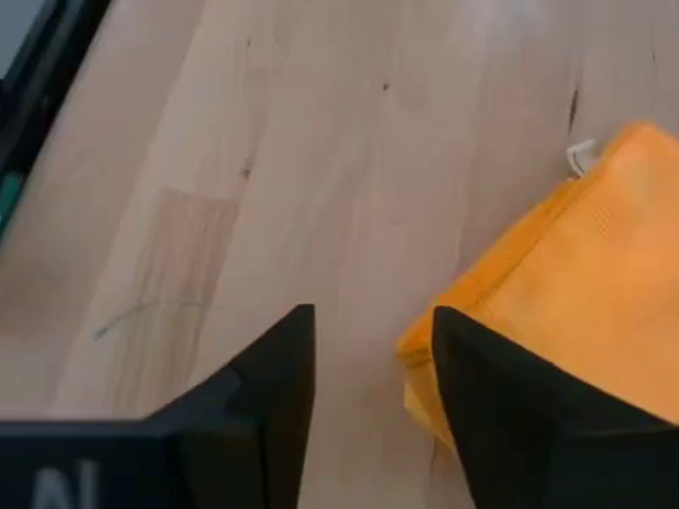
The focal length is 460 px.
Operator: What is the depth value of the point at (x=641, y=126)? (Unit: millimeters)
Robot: About 194 millimeters from the camera.
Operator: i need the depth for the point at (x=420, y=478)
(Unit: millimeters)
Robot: Depth: 163 millimeters.
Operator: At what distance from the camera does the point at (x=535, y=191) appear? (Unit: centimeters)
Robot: Roughly 19.8 centimeters from the viewpoint.
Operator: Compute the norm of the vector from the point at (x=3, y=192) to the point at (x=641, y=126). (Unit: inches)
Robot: The distance is about 10.7 inches.
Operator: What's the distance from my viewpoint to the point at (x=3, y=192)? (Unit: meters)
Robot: 0.194 meters from the camera.
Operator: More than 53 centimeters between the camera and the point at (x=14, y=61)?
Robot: Nope.
